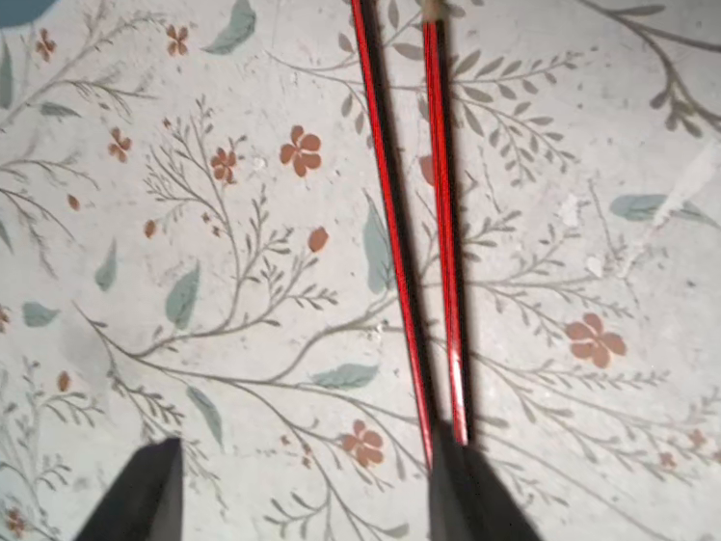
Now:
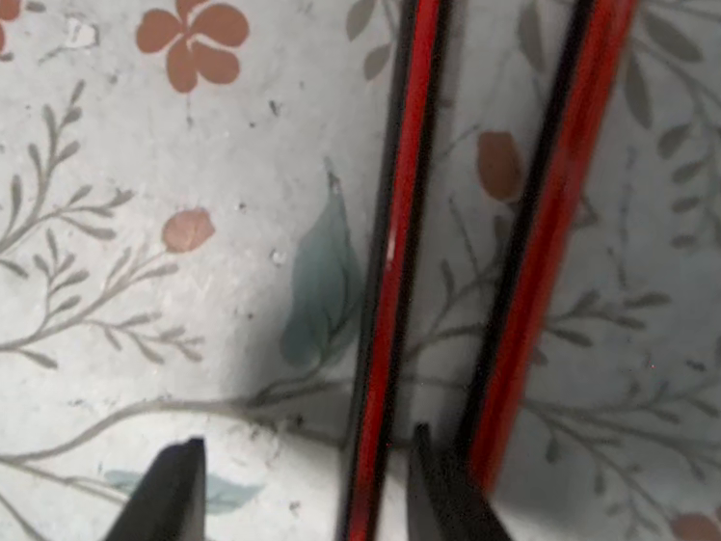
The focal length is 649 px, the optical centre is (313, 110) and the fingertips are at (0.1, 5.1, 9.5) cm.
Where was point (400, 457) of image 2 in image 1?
[433, 330]
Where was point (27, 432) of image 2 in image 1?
[274, 364]
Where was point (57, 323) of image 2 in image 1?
[275, 301]
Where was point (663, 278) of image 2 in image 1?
[514, 202]
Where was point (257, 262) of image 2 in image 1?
[349, 246]
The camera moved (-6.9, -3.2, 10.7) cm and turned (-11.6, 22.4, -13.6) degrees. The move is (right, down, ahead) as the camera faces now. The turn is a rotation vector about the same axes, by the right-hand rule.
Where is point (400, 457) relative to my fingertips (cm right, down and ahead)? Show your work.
Match in image 1: (433, 330)
Lens distortion: small
Corrected for the turn = (433, 330) rotated by (11.6, -22.4, 13.6) degrees = (139, 185)
Disparity in y = 185 - 457 = -272 px
Pixels from centre = 185 - 110 = 75 px
Depth = (focal length * move down - pixels from centre * move ahead) / disparity = (649 * (-3.2) - 75 * 10.7) / (-272) = (-2076.8 - 802.5) / (-272) = -2879.3 / (-272) = 10.6 cm
Right of the camera ≈ 1.4 cm
Down from the camera ≈ 5.3 cm
Offset = (right, down, depth) - fingertips = (1.4, 5.3, 10.6) - (0.1, 5.1, 9.5) = (1.3, 0.2, 1.1) cm
Would the fingertips close on that exact spot? maybe
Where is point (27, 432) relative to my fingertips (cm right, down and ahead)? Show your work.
Match in image 1: (274, 364)
Lens distortion: small
Corrected for the turn = (274, 364) rotated by (11.6, -22.4, 13.6) degrees = (-39, 194)
Disparity in y = 194 - 432 = -238 px
Pixels from centre = 194 - 110 = 84 px
Depth = (focal length * move down - pixels from centre * move ahead) / disparity = (649 * (-3.2) - 84 * 10.7) / (-238) = (-2076.8 - 898.8) / (-238) = -2975.6 / (-238) = 12.5 cm
Right of the camera ≈ -5.5 cm
Down from the camera ≈ 5.8 cm
Offset = (right, down, depth) - fingertips = (-5.5, 5.8, 12.5) - (0.1, 5.1, 9.5) = (-5.6, 0.7, 3.0) cm
Would the fingertips close on that exact spot? no
